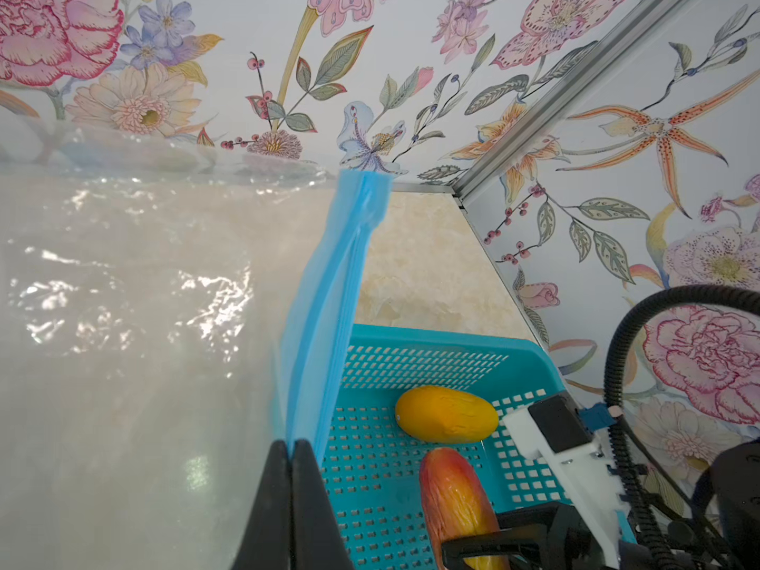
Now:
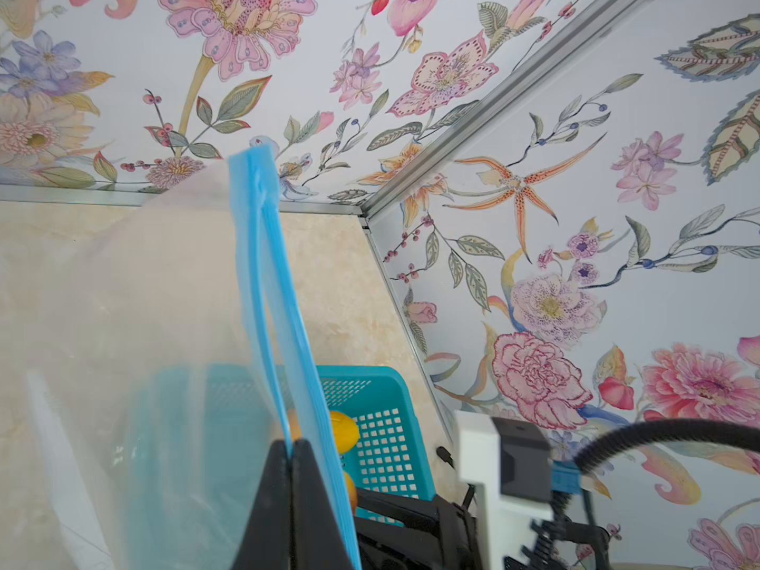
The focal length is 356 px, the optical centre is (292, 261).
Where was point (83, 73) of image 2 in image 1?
[196, 37]
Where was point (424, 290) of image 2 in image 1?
[539, 270]
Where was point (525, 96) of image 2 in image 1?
[663, 22]
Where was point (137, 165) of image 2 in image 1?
[236, 143]
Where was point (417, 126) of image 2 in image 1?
[523, 80]
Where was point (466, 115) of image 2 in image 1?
[581, 62]
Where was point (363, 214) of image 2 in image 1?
[456, 194]
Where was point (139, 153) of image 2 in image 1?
[238, 128]
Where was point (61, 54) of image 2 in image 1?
[179, 17]
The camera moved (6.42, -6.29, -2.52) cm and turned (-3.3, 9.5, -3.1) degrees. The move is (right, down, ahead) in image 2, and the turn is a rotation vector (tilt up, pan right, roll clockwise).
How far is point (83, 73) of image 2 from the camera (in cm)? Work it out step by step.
Match in image 1: (196, 37)
Lens distortion: small, but non-square pixels can throw off triangulation
Depth by eye ≈ 34.7 cm
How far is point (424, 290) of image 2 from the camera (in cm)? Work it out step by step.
Match in image 1: (539, 270)
Lens distortion: small
With the camera's turn undone = (539, 270) rotated by (3.3, -9.5, 3.1) degrees = (460, 260)
Shift in x = 460 − 424 = 36 px
Pixels from centre = 460 − 292 = 168 px
Depth = (focal length × move right − pixels from centre × move ahead) / shift = (356 × 6.42 − 168 × (-2.52)) / 36 = (2285.52 − (-423.36)) / 36 = 2708.88 / 36 = 75.2 cm
